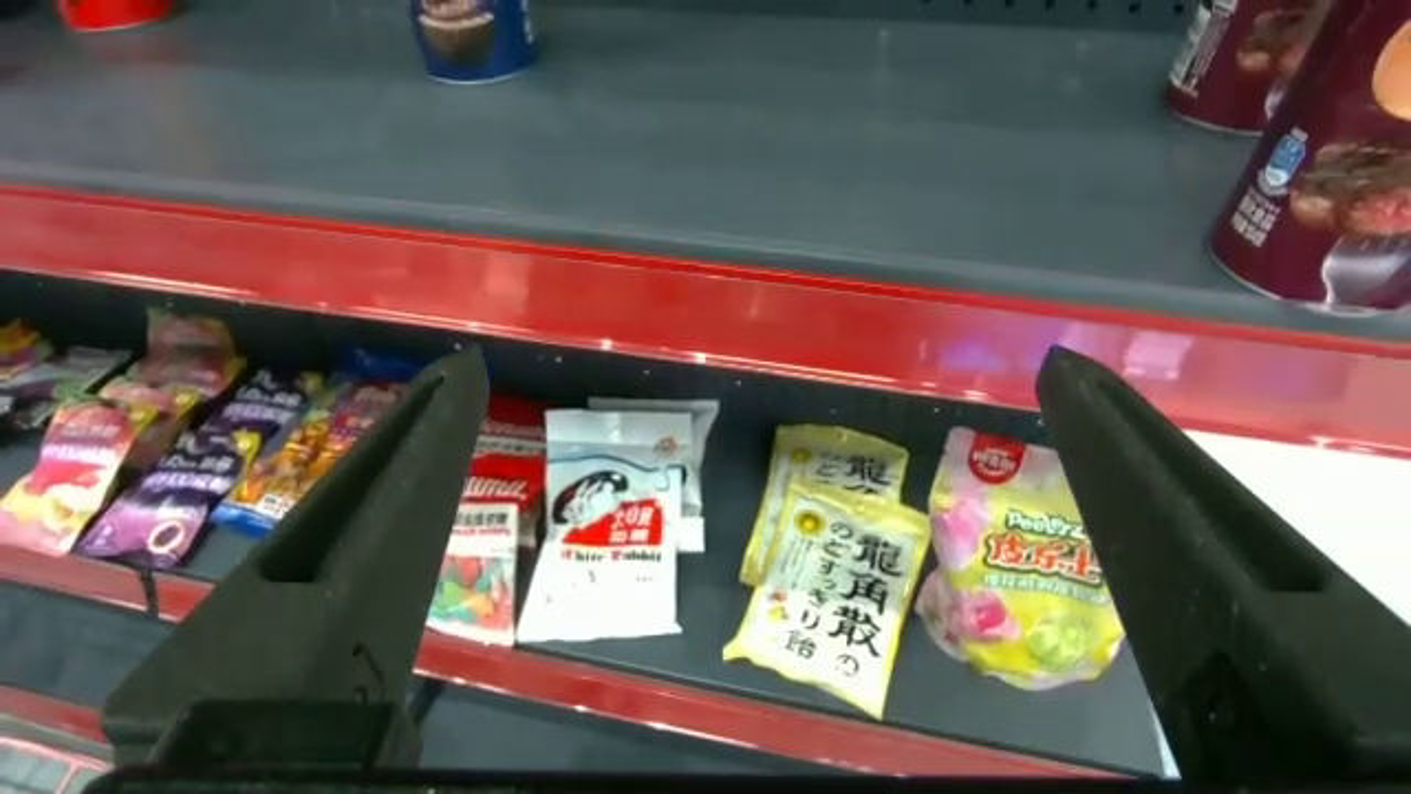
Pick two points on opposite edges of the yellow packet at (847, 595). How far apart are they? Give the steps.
Actual span ≈ 12.1 cm
Opposite edges: (768, 564), (904, 617)
Apparent span = √((904 - 768)² + (617 - 564)²) = 146 px
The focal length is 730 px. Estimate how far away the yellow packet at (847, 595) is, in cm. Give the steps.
Distance from the camera = focal length · actual span / apparent span = 730 · 12.1 / 146 = 60.5 cm
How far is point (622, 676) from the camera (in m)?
0.604
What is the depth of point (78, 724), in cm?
100.5
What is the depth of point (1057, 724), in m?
0.573
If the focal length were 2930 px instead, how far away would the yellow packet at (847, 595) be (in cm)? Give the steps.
Distance from the camera = focal length · actual span / apparent span = 2930 · 12.1 / 146 = 242.8 cm
